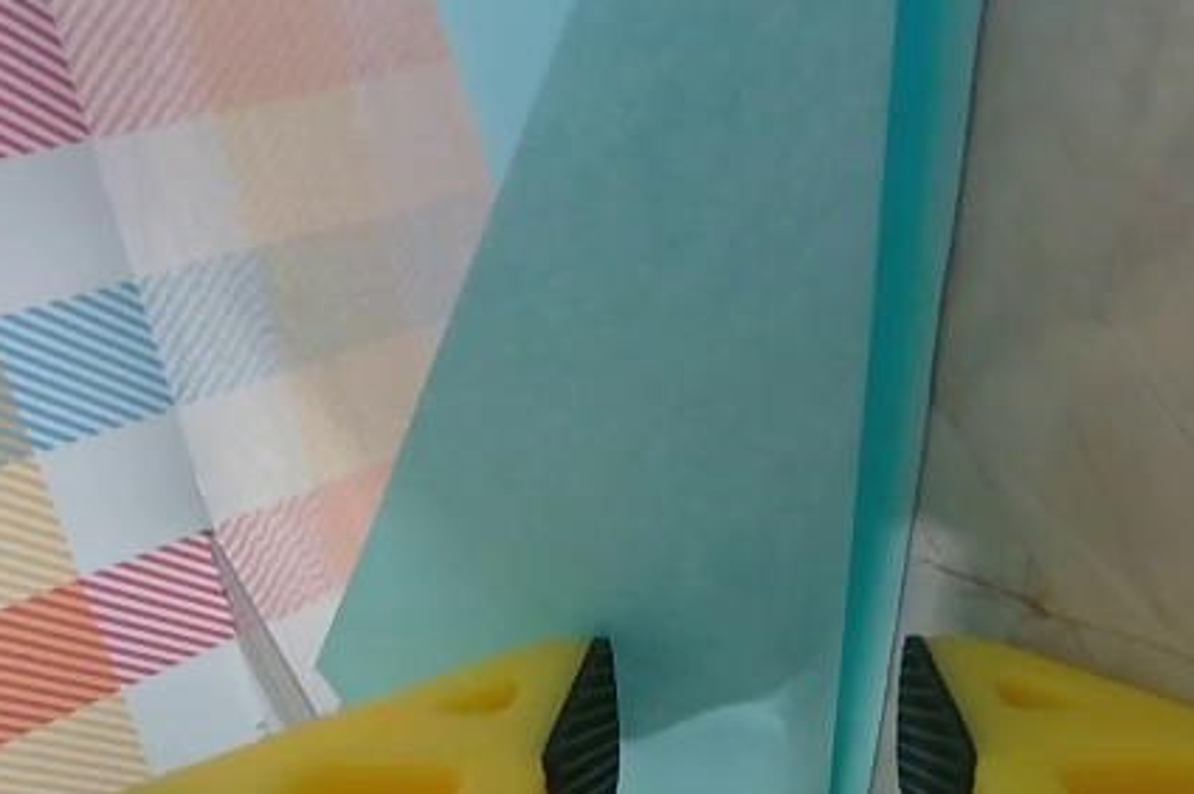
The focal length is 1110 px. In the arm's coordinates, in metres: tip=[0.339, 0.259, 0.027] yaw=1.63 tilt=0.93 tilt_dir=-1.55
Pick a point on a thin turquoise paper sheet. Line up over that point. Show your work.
Thin turquoise paper sheet: at (649, 454)
Where the gripper would land: (770, 683)
Offset right in the image ≈ -0.009 m
Offset up in the image ≈ 0.022 m
Image right, in the arm's axes = (cos(yaw), sin(yaw)) = (cos(1.63), sin(1.63)) = (-0.059, 0.998)
Image up, in the arm's axes = (-sin(yaw), cos(yaw)) = (-0.998, -0.059)
Move = offset right × image right + offset up × image up = -0.009 × (-0.059, 0.998) + 0.022 × (-0.998, -0.059) = (-0.021, -0.010) m
Goal = tip + move = (0.339, 0.259) + (-0.021, -0.010) = (0.318, 0.249) m
Length of the move = √((-0.021)² + (-0.010)²) = 0.023 m
Lined up already (within 0.02 m)? 0.023 ≥ 0.02, so no
